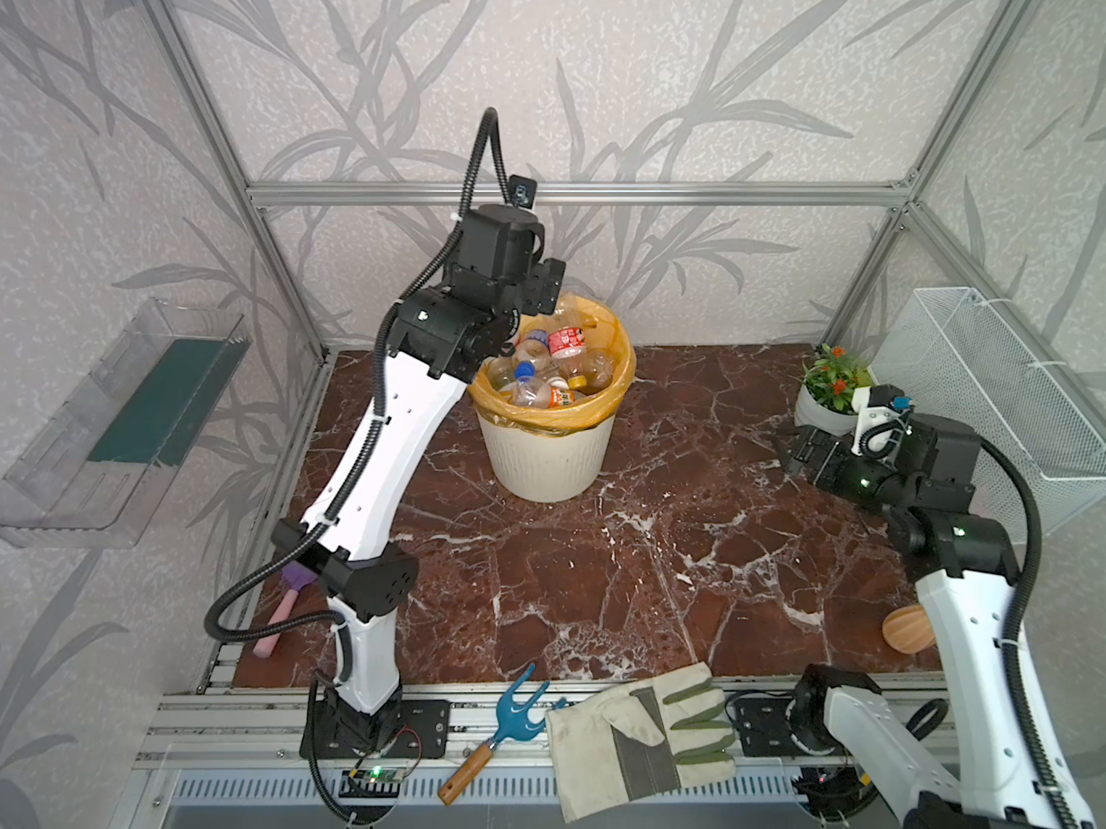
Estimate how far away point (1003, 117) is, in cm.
79.6
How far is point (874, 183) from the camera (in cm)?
96.1
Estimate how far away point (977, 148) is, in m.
0.841
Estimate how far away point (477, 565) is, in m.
0.908
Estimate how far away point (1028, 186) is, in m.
0.755
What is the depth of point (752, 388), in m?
1.174
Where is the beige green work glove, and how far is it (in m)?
(672, 730), 0.740 m
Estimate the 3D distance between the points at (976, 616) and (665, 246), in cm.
80.6
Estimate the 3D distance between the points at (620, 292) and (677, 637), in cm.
68.8
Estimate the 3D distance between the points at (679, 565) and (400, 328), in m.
0.661
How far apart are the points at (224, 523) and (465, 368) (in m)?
0.713
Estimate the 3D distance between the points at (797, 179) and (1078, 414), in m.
0.557
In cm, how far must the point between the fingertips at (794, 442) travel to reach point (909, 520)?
23.3
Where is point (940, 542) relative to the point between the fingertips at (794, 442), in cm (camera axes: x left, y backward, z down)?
-1.4, 25.9, 6.8
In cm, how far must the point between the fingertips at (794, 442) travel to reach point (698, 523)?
28.3
